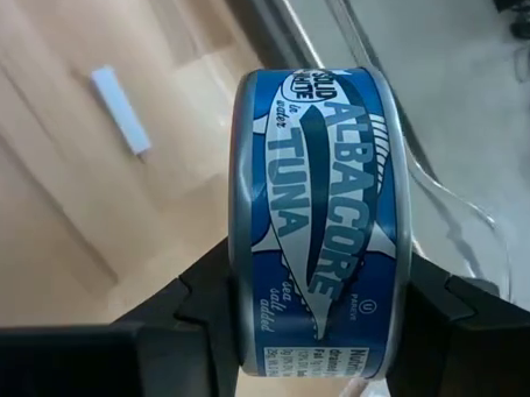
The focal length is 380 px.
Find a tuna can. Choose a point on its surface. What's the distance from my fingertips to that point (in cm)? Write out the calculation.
Where the fingertips would meet: pixel (310, 249), depth ~ 10.9 cm
Tuna can: pixel (320, 204), depth ~ 7.3 cm
Forward = object depth - fingertip depth = 7.3 - 10.9 = -3.6 cm
Right of the fingertips ~ -0.1 cm
Down from the fingertips ~ -1.5 cm
Total distance = sqrt(forward**2 + right**2 + down**2) = sqrt((-3.6)**2 + (-0.1)**2 + (-1.5)**2) = 3.9 cm
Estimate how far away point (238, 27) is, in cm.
21.1
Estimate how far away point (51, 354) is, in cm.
3.4
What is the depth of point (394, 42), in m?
1.676
